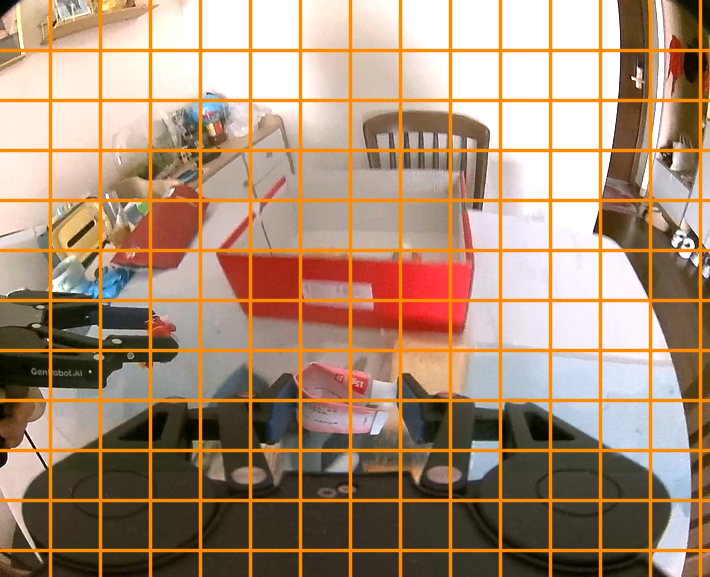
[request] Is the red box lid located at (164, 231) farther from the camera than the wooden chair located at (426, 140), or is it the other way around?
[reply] The wooden chair is the more distant one.
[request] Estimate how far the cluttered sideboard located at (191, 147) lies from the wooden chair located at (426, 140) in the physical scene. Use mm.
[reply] It's about 851 mm.
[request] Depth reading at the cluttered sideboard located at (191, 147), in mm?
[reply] I'd say 1001 mm.
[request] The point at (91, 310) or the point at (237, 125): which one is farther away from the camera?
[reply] The point at (237, 125) is deeper.
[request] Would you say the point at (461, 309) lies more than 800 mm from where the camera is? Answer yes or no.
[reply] No.
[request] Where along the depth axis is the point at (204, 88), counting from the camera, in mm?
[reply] That's 1077 mm.
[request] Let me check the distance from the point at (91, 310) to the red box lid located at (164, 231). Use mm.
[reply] I'd say 423 mm.
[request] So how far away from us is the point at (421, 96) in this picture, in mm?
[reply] It's roughly 957 mm from the lens.
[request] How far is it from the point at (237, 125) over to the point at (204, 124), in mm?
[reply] About 130 mm.
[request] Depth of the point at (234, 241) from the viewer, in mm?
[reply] 380 mm, roughly.
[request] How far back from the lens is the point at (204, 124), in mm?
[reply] I'd say 1042 mm.
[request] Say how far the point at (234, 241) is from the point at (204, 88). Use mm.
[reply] 1175 mm or so.
